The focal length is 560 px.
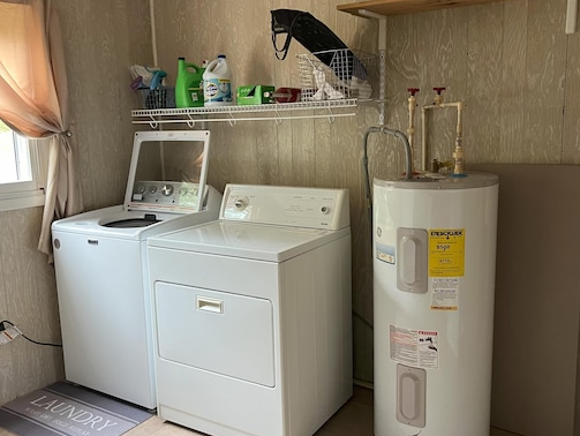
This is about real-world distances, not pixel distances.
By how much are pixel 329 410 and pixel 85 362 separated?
1223 mm

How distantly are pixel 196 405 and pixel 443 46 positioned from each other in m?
1.82

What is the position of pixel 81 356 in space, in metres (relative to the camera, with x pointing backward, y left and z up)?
(-2.78, 1.03, -0.69)

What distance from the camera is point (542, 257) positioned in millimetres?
2180

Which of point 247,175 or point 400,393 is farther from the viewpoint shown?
point 247,175

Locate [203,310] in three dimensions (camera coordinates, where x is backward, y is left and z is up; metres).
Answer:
(-2.25, 0.35, -0.37)

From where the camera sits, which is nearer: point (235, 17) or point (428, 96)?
point (428, 96)

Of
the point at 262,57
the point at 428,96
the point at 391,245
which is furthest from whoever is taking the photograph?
the point at 262,57

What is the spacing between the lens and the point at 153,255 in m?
2.36

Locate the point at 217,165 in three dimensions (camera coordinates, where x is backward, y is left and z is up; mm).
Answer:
(-3074, 399, 288)

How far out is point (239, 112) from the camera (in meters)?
2.92

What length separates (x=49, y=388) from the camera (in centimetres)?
287

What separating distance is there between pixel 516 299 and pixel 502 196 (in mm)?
425

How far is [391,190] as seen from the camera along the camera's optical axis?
6.41ft

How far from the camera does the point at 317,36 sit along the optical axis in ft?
7.54

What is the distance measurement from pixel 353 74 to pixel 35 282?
1859 mm

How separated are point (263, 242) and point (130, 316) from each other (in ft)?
2.52

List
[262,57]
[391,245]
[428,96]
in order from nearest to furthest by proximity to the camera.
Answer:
[391,245], [428,96], [262,57]

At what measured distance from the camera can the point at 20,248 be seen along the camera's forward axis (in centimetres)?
273

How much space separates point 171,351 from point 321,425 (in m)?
0.72

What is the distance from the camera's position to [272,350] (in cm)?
210

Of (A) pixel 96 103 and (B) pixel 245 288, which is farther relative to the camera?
(A) pixel 96 103

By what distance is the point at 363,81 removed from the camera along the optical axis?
2374 millimetres
